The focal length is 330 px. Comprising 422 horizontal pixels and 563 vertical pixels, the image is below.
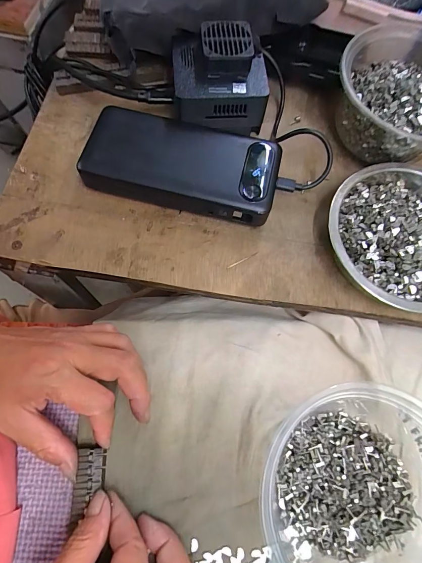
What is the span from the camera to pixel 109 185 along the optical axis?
0.263 m

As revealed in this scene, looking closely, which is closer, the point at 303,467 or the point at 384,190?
the point at 303,467

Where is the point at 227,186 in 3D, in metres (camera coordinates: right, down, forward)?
(0.013, -0.074, 0.256)

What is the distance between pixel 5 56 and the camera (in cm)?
43.1

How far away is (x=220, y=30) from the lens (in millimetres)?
263

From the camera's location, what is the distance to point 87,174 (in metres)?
0.259

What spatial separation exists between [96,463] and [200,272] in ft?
0.501

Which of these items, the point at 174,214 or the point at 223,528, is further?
the point at 174,214

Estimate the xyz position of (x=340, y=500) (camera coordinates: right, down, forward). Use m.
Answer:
(0.089, 0.150, 0.226)

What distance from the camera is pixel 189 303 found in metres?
0.319

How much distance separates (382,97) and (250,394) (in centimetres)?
24.9

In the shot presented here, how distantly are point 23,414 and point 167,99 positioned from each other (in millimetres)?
265

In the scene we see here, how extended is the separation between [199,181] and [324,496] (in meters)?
0.246

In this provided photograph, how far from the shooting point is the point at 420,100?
255 millimetres

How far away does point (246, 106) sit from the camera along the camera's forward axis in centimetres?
27.0

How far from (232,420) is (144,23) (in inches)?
12.82

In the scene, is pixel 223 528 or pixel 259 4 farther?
pixel 259 4

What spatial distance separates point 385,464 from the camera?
23.7 centimetres

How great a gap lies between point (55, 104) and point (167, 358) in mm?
256

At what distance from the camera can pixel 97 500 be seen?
8.27 inches

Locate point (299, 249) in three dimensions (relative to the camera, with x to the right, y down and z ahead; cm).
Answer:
(7.2, -2.6, 26.8)
